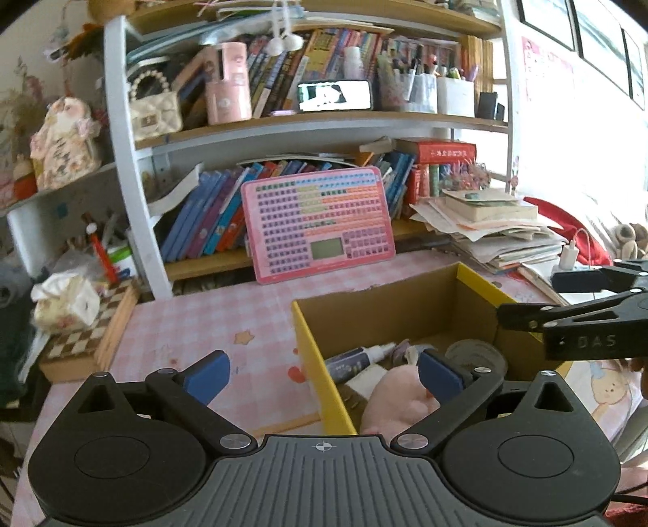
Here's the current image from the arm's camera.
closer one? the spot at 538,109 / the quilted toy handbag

The quilted toy handbag.

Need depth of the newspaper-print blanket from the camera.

No newspaper-print blanket in view.

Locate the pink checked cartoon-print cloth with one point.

210,323

